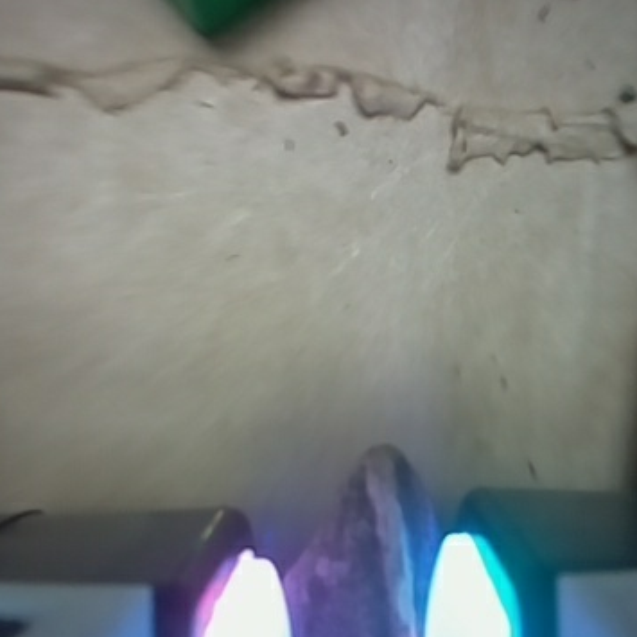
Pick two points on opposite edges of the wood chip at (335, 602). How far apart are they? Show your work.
True size ≈ 1.7 cm
Edges: (287, 602), (424, 602)
Size in the image = 424 - 287 = 137 px
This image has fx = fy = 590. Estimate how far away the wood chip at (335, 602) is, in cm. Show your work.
Depth = focal length * true size / size in the image = 590 * 1.7 / 137 = 7.3 cm
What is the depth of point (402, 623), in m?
0.07
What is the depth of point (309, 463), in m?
0.07
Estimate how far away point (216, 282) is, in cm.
7.3
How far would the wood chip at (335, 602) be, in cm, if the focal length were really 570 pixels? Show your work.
Depth = focal length * true size / size in the image = 570 * 1.7 / 137 = 7.1 cm
